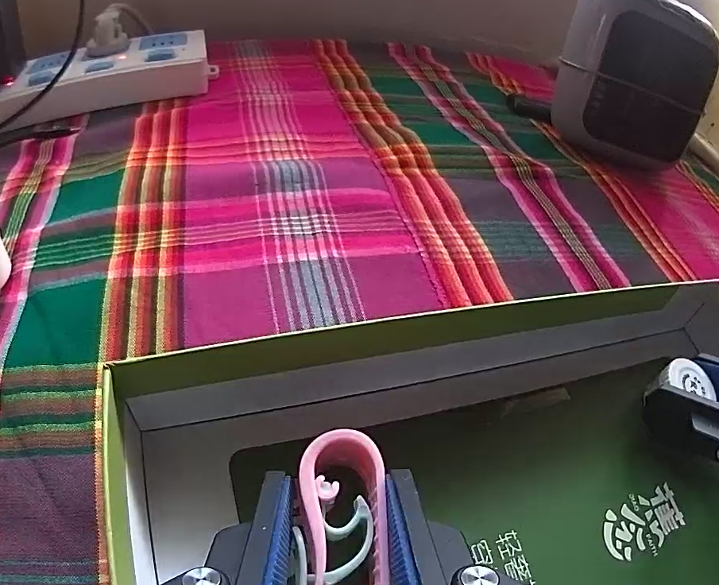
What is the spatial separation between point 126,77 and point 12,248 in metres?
0.143

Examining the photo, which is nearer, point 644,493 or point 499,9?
point 644,493

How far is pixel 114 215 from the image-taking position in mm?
195

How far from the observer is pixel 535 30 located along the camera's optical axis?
0.432 m

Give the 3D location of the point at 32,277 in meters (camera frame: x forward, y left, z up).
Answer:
(0.166, 0.131, 0.010)

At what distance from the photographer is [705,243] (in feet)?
0.889

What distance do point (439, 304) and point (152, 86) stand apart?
8.89 inches

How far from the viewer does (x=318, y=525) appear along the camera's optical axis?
0.101 metres

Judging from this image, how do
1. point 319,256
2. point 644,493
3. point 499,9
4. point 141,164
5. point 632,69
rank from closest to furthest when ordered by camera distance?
1. point 644,493
2. point 319,256
3. point 141,164
4. point 632,69
5. point 499,9

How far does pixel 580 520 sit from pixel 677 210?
261 mm

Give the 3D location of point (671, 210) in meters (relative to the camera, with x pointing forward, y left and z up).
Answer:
(0.289, -0.217, 0.064)

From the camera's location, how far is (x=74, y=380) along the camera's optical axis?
139 millimetres

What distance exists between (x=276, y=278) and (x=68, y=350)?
0.265ft

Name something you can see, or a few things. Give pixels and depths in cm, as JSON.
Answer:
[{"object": "pink clip", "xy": [342, 501], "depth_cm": 11.8}, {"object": "white cap", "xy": [686, 379], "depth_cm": 15.3}, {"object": "open box", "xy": [414, 327], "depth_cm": 13.4}]

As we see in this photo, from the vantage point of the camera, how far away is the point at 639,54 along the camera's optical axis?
0.255 metres

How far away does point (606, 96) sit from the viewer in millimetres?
278

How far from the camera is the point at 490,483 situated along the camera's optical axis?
13.6 centimetres

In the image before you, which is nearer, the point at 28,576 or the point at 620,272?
the point at 28,576
